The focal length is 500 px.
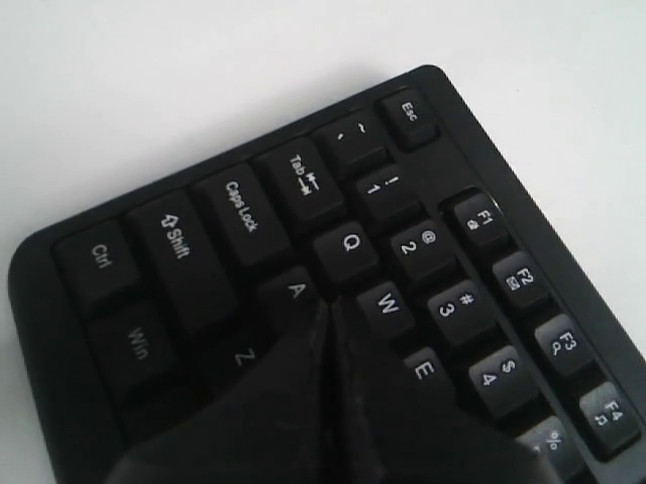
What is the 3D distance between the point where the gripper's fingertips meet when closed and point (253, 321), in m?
0.022

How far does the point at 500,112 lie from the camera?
0.580ft

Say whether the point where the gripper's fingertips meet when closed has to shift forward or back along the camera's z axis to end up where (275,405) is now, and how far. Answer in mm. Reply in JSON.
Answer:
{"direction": "back", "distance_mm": 51}

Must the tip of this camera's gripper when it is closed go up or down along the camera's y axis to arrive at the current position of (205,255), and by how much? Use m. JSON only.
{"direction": "up", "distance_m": 0.025}

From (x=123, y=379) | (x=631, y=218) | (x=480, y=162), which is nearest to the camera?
(x=123, y=379)

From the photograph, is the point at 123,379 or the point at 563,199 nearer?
the point at 123,379

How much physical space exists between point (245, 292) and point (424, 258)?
0.159 ft

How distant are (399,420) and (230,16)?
157 mm

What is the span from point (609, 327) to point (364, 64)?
0.372 feet

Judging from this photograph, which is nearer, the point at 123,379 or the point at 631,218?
the point at 123,379

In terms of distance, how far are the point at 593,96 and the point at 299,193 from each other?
0.120 metres

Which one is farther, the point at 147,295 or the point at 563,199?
the point at 563,199

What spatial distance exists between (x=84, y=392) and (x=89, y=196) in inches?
2.36

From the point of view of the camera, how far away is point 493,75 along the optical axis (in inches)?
7.14

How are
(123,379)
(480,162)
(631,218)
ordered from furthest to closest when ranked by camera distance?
(631,218)
(480,162)
(123,379)

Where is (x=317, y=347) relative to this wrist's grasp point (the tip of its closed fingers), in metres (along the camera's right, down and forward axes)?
(-0.002, -0.011, -0.029)

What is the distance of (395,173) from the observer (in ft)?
0.467

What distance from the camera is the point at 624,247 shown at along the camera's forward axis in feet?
0.542

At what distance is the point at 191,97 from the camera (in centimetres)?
16.7

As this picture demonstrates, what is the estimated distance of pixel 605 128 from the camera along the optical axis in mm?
179

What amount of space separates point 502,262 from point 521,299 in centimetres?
1.1

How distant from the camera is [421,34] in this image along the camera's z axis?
0.184 meters

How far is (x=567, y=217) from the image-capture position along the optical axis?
166 millimetres

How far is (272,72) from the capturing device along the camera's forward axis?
173 mm

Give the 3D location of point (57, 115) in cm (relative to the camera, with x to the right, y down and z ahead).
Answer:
(-8.5, -3.4, 16.1)

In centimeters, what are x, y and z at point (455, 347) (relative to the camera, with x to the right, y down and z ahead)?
(3.4, 3.2, 12.7)

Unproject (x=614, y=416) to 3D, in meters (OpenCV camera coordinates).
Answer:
(0.073, 0.048, 0.125)
